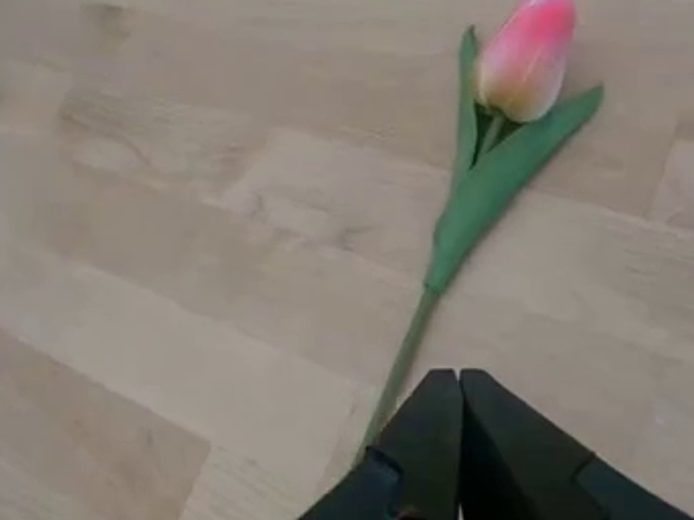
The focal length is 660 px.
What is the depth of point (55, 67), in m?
0.37
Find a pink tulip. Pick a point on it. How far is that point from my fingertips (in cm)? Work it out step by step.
Where the fingertips would meet: at (462, 390), depth ~ 10.9 cm
Pink tulip: at (529, 49), depth ~ 23.5 cm
Forward = object depth - fingertip depth = 23.5 - 10.9 = 12.6 cm
Right of the fingertips ~ 3.7 cm
Down from the fingertips ~ -10.2 cm
Distance = sqrt(forward**2 + right**2 + down**2) = sqrt(12.6**2 + 3.7**2 + (-10.2)**2) = 16.6 cm
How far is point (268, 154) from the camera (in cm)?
30.4
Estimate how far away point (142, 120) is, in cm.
33.7
